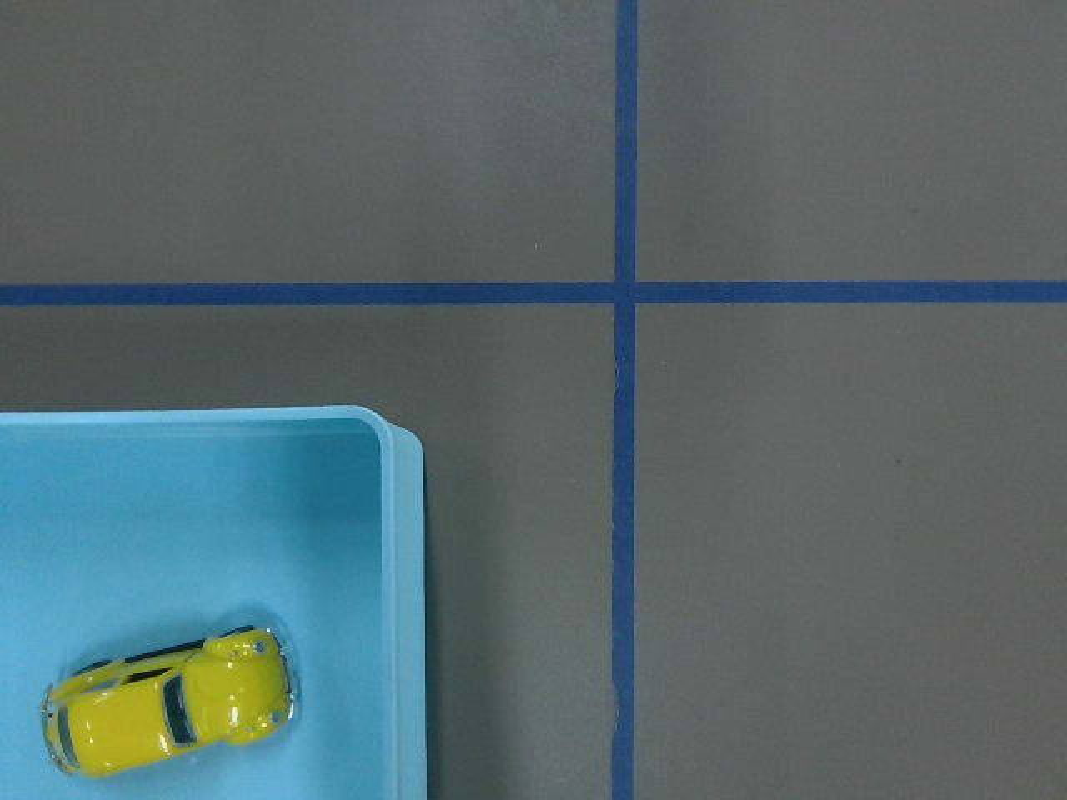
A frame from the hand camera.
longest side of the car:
0.112 m
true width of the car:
0.049 m
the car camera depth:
0.339 m
